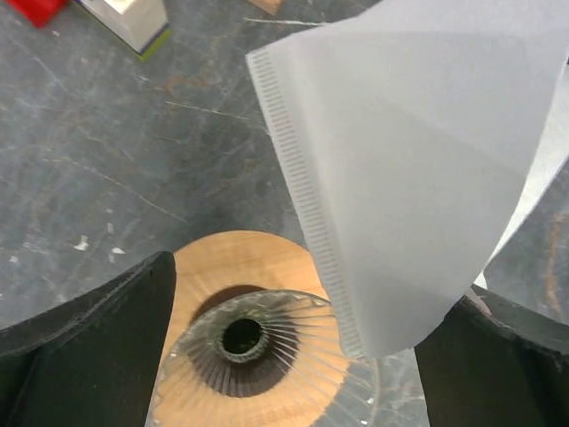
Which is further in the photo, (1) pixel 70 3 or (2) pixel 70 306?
(1) pixel 70 3

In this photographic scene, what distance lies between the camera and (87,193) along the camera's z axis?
31.4cm

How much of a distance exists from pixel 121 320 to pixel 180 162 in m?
0.23

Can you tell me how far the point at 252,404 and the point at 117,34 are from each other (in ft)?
0.84

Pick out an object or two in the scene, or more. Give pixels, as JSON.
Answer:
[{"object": "filter", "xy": [422, 167]}]

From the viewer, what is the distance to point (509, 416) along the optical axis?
7.6 centimetres

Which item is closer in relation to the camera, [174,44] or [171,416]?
[171,416]

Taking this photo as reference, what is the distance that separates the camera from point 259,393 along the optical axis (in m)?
0.23

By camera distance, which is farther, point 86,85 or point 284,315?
point 86,85

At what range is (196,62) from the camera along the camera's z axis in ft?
1.07

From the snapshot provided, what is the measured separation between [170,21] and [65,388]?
1.008ft

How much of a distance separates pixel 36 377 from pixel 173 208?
0.846 ft

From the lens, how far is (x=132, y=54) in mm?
320

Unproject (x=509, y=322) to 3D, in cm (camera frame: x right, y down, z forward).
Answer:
(4.5, 2.2, 8.5)

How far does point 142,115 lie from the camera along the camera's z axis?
0.32m

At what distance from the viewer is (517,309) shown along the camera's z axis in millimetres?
93

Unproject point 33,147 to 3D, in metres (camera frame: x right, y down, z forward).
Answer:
(-0.180, -0.047, 0.309)

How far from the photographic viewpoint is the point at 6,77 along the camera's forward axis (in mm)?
307
